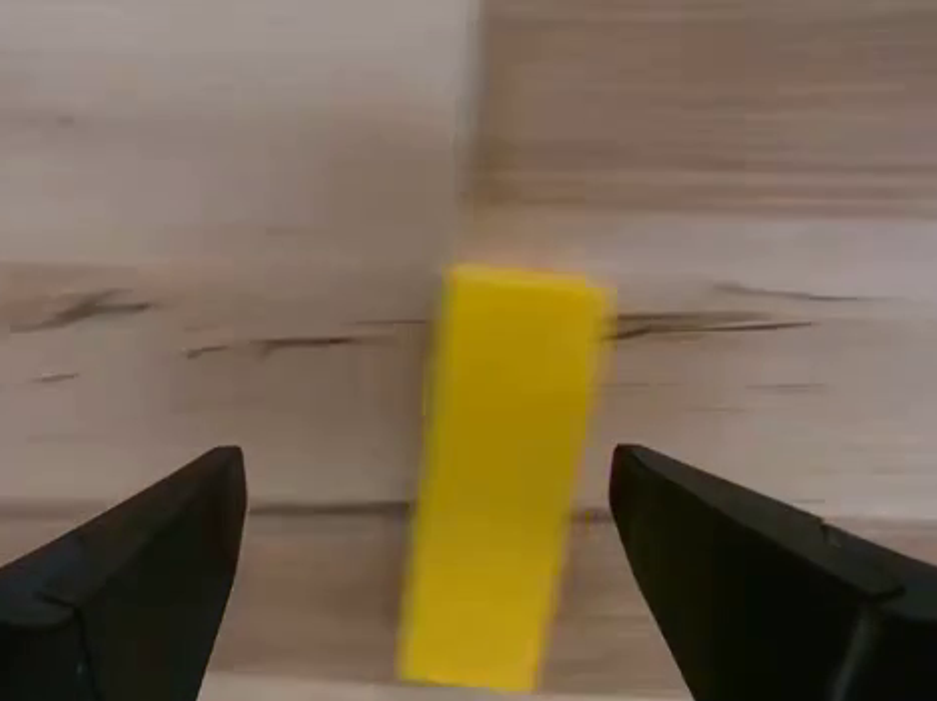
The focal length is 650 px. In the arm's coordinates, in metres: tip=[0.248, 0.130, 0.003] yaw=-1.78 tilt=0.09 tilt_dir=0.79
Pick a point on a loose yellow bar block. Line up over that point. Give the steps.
Loose yellow bar block: at (500, 480)
Spot straight below the gripper: (437, 455)
Gap right in the picture ~ 0.011 m
Gap up in the picture ~ -0.005 m
Picture right, in the arm's axes = (cos(yaw), sin(yaw)) = (cos(-1.78), sin(-1.78)) = (-0.208, -0.978)
Picture up, in the arm's axes = (-sin(yaw), cos(yaw)) = (0.978, -0.208)
Move = gap right * picture right + gap up * picture up = 0.011 * (-0.208, -0.978) + (-0.005) * (0.978, -0.208) = (-0.007, -0.010) m
Target = tip + move = (0.248, 0.130) + (-0.007, -0.010) = (0.241, 0.120) m
Length of the move = sqrt((-0.007)**2 + (-0.010)**2) = 0.012 m
Already lined up (within 0.02 m)? 0.012 < 0.02, so yes
